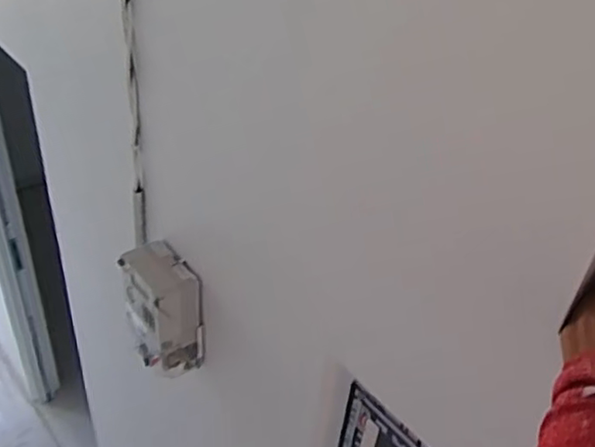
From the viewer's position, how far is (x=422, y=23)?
0.857m

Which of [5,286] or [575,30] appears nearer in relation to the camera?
[575,30]

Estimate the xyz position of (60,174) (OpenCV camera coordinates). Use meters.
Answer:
(-0.623, -0.128, 1.654)

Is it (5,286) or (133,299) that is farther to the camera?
(5,286)

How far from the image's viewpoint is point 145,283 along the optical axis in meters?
1.061

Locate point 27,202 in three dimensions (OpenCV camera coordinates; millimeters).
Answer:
(-1094, -86, 2550)

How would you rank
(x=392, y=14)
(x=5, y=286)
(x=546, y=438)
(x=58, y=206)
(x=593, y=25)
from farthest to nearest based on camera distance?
1. (x=5, y=286)
2. (x=58, y=206)
3. (x=392, y=14)
4. (x=593, y=25)
5. (x=546, y=438)

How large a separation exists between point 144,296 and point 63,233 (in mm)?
785

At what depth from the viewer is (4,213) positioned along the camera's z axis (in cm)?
240.3

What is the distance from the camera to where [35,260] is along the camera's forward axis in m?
2.640

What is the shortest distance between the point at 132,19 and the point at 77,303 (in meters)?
1.149

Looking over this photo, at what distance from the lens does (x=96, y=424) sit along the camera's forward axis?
2.200m

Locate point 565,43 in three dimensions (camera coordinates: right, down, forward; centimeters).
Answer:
(31.8, -21.2, 71.9)

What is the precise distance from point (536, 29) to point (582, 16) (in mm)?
55

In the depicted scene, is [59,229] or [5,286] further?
[5,286]

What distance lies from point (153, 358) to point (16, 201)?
1.681 metres

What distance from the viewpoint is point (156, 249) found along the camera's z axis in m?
1.065

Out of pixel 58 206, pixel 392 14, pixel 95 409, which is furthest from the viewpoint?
pixel 95 409

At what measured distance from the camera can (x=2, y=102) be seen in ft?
7.546

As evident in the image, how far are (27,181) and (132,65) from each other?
5.848ft

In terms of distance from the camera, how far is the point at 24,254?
2558 mm

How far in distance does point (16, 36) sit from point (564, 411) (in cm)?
150.3

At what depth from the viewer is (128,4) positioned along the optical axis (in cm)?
90.2
